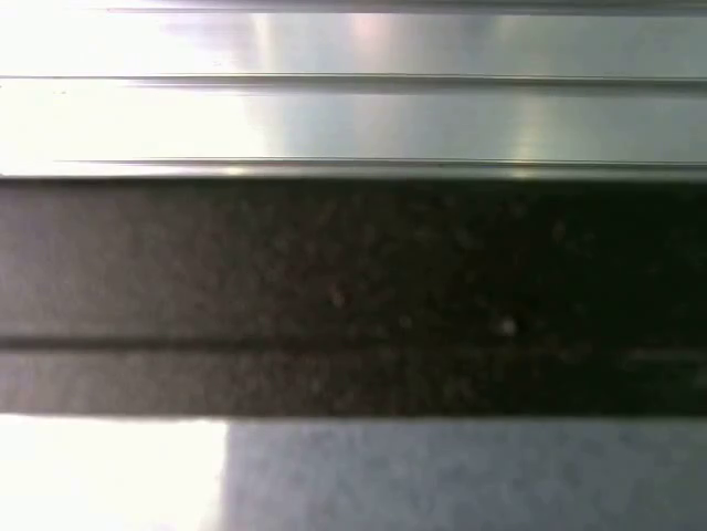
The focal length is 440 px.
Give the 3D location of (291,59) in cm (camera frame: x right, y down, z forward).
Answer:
(-2.9, -9.9, 20.3)

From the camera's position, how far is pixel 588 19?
202mm

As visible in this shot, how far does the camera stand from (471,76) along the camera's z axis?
0.662 ft

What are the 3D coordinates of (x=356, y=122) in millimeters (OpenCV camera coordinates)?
(1, -69, 202)

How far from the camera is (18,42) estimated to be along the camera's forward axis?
0.20m

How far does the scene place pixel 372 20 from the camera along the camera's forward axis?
0.669 ft

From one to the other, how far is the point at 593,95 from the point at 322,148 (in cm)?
12.8

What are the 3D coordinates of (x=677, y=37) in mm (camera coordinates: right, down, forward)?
(150, -108, 200)

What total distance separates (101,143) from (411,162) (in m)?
0.15

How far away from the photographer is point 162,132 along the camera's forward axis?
0.20 metres

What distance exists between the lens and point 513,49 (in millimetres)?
202

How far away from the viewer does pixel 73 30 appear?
0.20m

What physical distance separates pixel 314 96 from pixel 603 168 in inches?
5.44

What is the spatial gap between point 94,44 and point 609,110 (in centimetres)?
24.3

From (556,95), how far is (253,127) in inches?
5.57

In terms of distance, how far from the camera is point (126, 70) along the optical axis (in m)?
0.20

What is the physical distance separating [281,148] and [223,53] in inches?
2.09

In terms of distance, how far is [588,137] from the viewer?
19.9 cm
